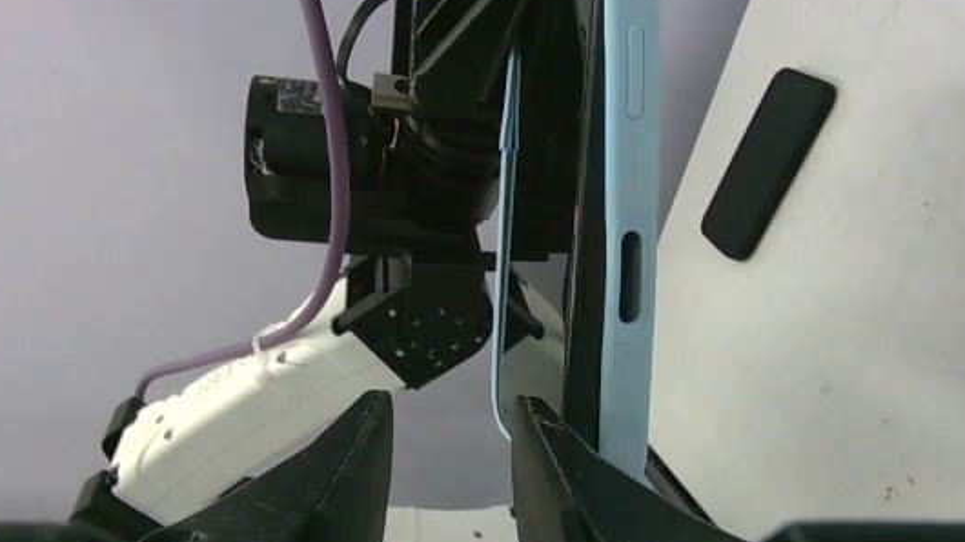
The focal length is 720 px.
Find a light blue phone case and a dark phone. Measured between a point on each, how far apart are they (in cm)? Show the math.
Light blue phone case: at (634, 375), depth ≈ 16.0 cm
Dark phone: at (791, 113), depth ≈ 54.7 cm
Difference in the image plane ≈ 27.3 cm
Depth difference = 54.7 - 16.0 = 38.7 cm
Distance = √(difference in the image plane² + depth difference²) = √(27.3² + 38.7²) = 47.4 cm
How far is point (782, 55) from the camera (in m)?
0.592
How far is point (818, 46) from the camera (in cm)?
55.0
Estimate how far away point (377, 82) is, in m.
0.237
